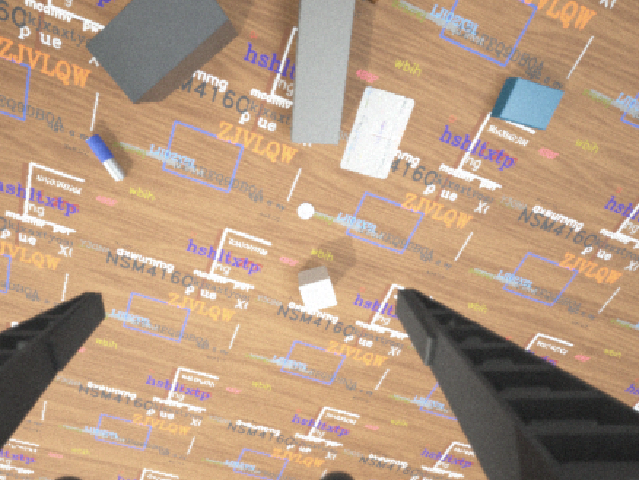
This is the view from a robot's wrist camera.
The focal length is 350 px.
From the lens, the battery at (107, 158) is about 338 millimetres away.
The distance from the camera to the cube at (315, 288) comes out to 402 millimetres.
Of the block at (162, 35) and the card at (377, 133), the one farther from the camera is the card.
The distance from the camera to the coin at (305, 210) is 400 millimetres.
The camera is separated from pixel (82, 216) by 371 millimetres.
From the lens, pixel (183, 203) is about 380 millimetres away.
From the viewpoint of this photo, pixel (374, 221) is 417 millimetres away.
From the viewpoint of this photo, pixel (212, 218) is 391 millimetres away.
